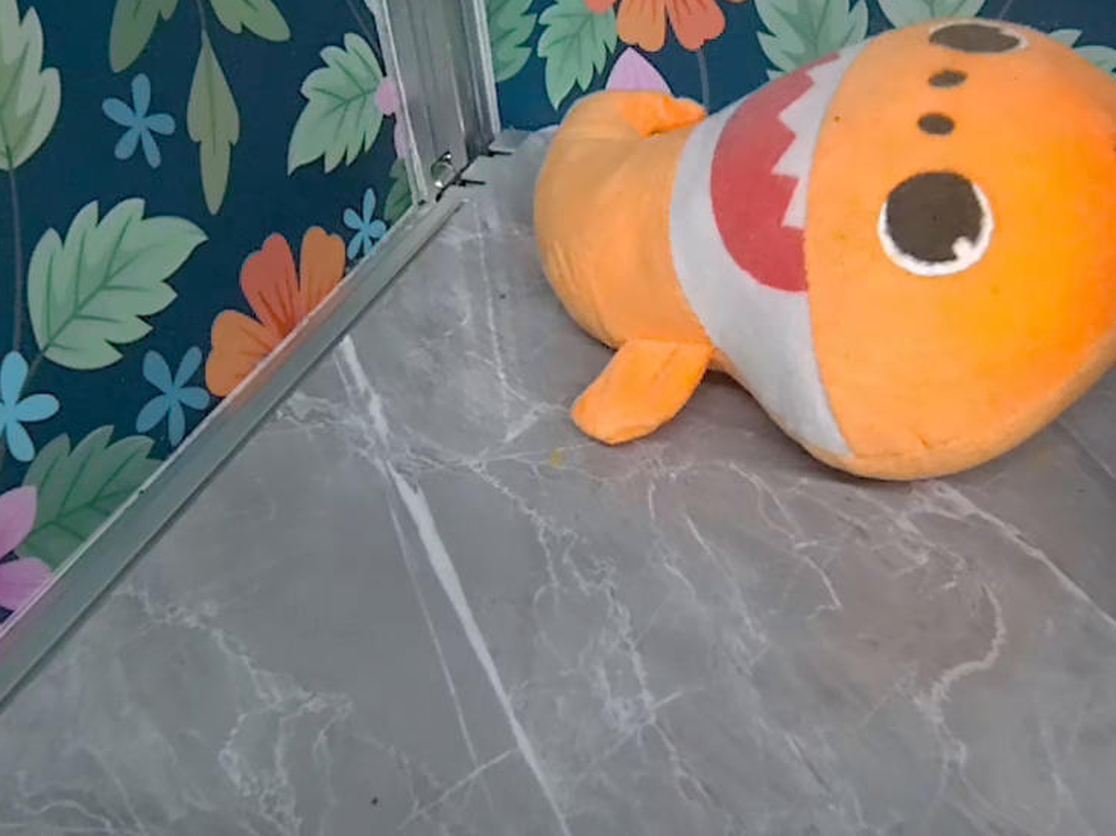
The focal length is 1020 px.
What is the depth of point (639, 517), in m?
0.28
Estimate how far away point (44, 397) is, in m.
0.34
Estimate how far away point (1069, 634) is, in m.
0.24
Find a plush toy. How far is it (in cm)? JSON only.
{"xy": [879, 242], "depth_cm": 22.9}
